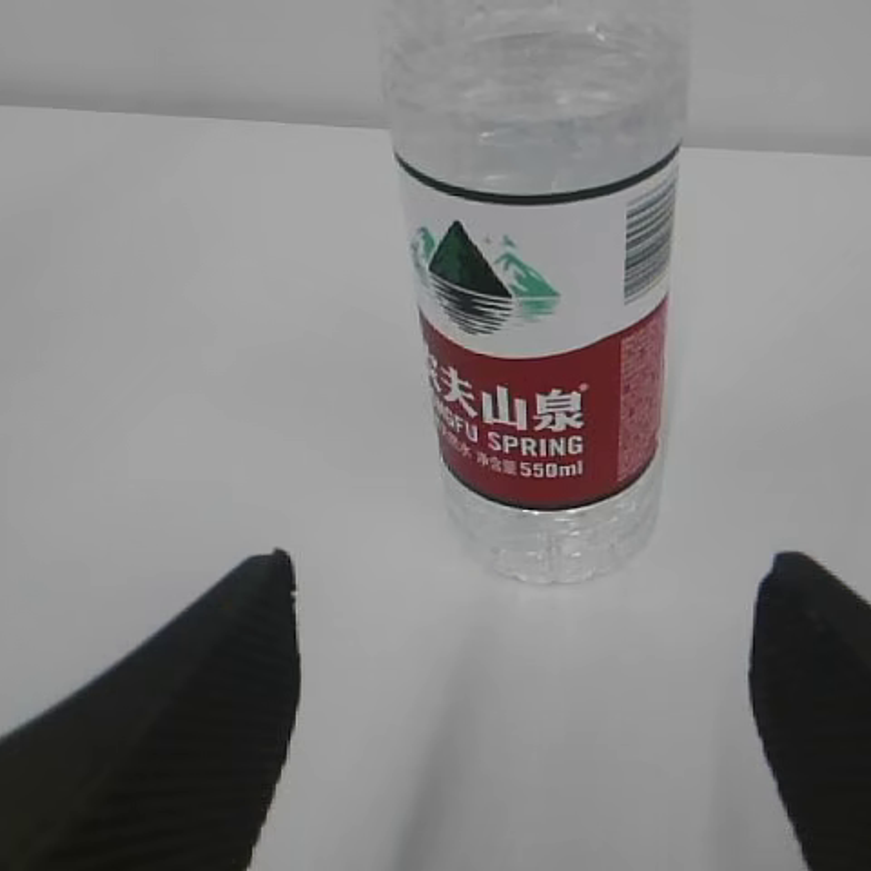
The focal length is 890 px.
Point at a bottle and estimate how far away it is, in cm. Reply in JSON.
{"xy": [536, 109], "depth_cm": 16.9}
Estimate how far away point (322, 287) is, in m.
0.377
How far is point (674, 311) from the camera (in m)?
0.357
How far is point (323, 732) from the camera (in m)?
0.223
